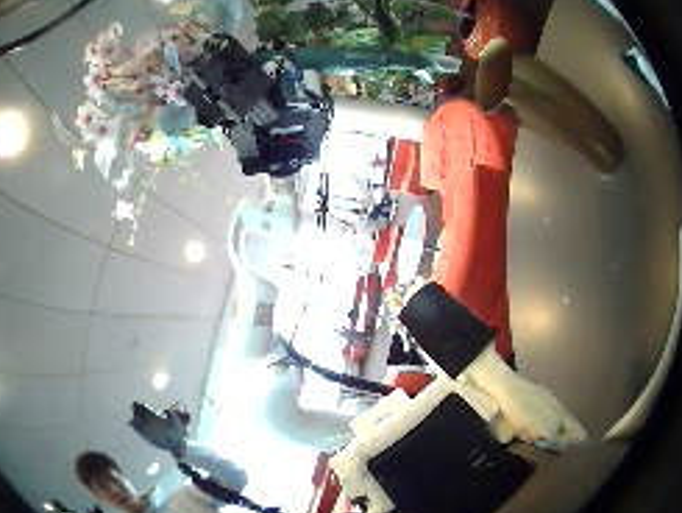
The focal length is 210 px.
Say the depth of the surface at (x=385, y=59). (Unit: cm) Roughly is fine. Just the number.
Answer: 18
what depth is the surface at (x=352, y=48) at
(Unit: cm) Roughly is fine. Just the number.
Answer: 17
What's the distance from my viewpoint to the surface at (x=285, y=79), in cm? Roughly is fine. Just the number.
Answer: 18
